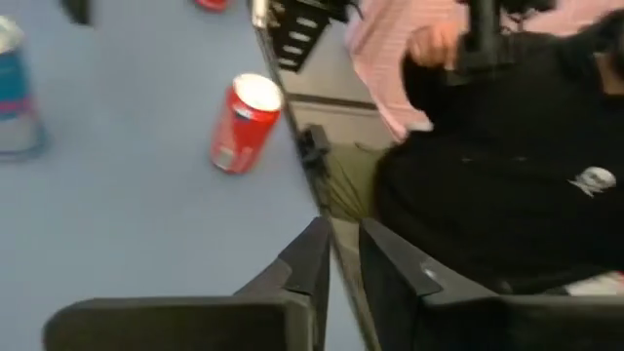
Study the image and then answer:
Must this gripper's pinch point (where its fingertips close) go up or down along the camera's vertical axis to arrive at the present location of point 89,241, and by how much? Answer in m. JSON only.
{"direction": "down", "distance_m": 0.041}

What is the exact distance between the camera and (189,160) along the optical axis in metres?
0.409

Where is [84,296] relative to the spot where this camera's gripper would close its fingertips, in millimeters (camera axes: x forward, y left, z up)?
(167, 214, -85)

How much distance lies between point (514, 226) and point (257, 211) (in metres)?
0.392

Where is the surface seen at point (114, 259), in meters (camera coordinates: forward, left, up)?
(0.304, 0.195, -0.078)

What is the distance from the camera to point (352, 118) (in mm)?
2368

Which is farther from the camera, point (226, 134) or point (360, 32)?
point (360, 32)

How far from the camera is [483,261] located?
0.526m

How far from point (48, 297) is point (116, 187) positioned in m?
0.120

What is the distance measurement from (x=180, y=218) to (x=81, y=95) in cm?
19.6

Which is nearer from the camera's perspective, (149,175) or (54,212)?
(54,212)

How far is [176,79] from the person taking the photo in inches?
18.32

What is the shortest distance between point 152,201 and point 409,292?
356 millimetres

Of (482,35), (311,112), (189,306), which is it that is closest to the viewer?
(189,306)

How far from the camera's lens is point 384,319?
0.260ft

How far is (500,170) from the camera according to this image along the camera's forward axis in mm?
489

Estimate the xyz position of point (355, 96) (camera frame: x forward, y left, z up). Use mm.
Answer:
(2569, -330, 677)

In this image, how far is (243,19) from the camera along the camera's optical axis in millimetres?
640

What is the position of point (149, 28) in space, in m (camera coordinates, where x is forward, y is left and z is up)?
(0.488, 0.258, 0.235)

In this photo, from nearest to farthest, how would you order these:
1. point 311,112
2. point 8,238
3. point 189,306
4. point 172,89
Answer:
1. point 189,306
2. point 8,238
3. point 172,89
4. point 311,112

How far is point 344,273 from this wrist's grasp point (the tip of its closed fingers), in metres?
0.351

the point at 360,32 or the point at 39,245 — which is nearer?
the point at 39,245

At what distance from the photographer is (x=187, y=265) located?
1.106 ft

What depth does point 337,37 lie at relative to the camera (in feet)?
9.818

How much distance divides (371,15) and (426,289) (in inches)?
121.24

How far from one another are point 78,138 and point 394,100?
2406mm

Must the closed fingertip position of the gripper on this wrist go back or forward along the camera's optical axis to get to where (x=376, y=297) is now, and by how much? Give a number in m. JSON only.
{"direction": "back", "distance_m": 0.025}
